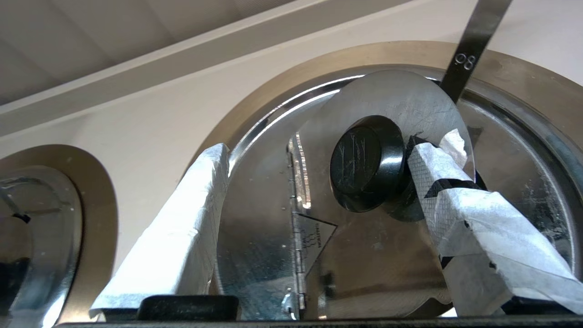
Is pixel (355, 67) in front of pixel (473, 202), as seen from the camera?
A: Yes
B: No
B: No
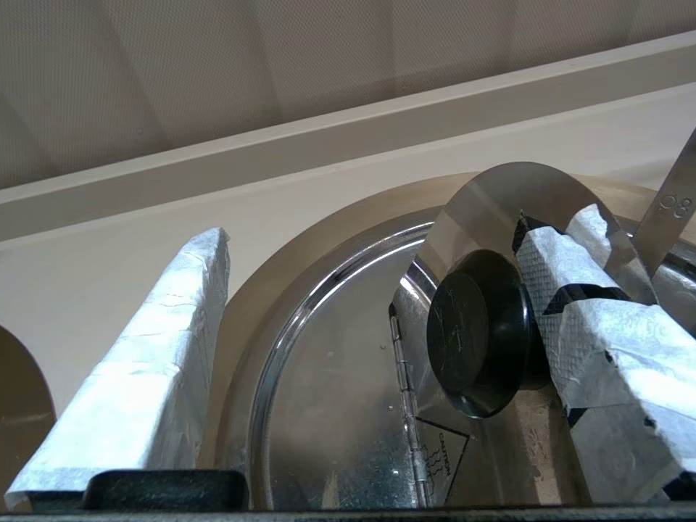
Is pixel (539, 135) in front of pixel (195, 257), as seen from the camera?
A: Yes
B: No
B: No
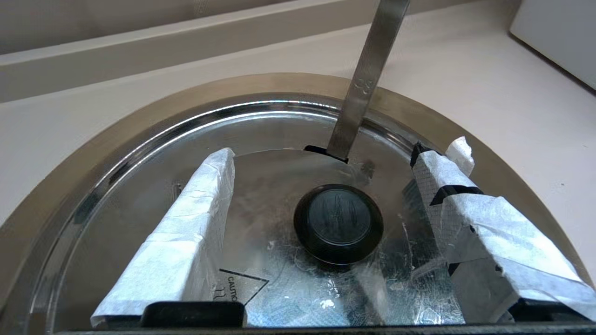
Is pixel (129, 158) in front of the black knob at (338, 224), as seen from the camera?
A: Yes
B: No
B: No
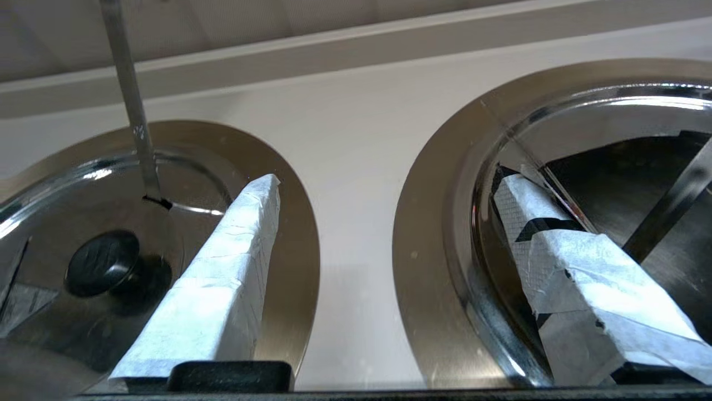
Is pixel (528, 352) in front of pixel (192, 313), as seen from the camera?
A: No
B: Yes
A: No
